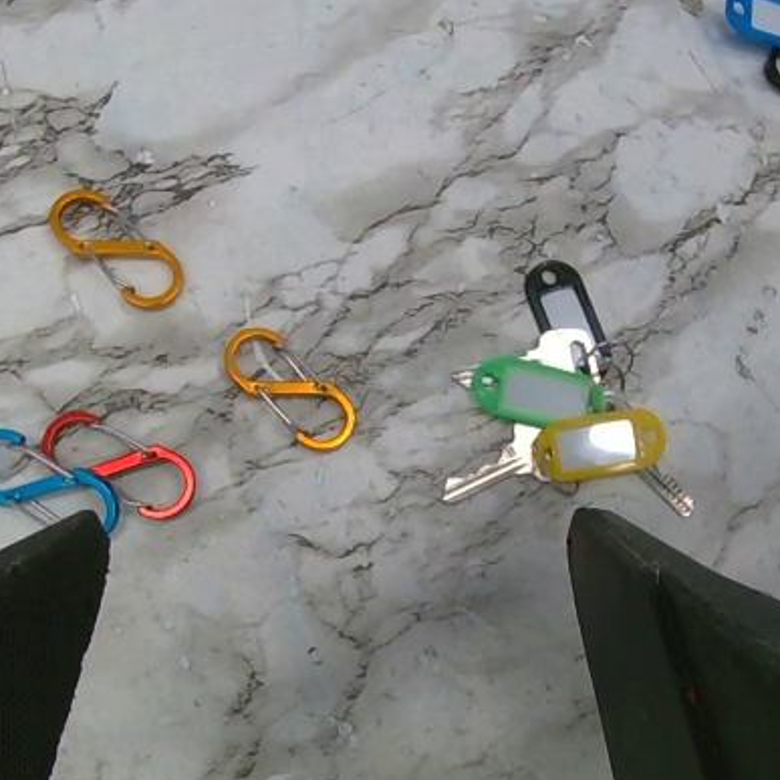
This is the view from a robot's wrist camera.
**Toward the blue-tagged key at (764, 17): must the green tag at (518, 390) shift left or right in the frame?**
right

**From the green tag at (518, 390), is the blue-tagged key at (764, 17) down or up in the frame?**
up

